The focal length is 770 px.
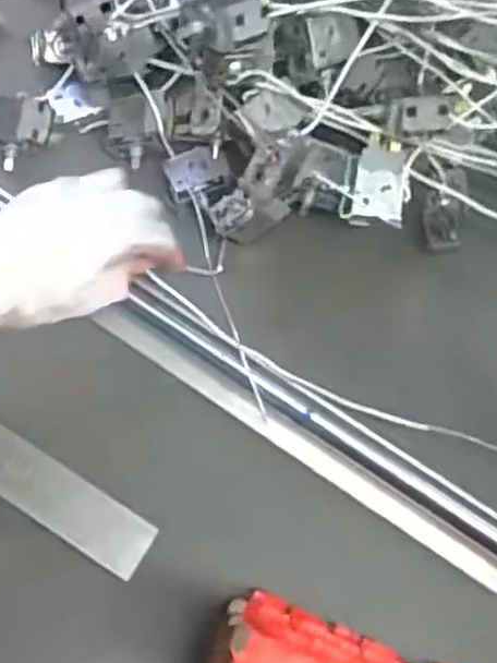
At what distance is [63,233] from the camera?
44.3cm

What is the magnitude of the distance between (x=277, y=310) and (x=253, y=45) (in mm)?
184

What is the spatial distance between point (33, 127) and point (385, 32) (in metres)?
0.24

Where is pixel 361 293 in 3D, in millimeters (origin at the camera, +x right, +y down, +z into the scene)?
(77, -26, 576)

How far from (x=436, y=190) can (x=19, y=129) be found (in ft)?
0.95

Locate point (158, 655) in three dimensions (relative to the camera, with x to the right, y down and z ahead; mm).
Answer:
(-56, 196, 457)

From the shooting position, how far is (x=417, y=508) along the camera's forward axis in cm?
50.4

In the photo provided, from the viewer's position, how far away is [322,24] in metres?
0.52

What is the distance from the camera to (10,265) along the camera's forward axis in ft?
1.39

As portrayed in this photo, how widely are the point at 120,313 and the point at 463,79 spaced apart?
274mm

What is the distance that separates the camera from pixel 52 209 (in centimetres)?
44.5

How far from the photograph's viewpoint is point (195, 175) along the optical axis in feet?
1.80

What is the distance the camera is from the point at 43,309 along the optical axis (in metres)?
0.42

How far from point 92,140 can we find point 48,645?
357 mm

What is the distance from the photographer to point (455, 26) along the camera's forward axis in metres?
0.52

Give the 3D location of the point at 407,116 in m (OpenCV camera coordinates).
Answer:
(0.094, -0.133, 0.502)

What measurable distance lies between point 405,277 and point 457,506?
17.1cm

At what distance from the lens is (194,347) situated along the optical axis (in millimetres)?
498
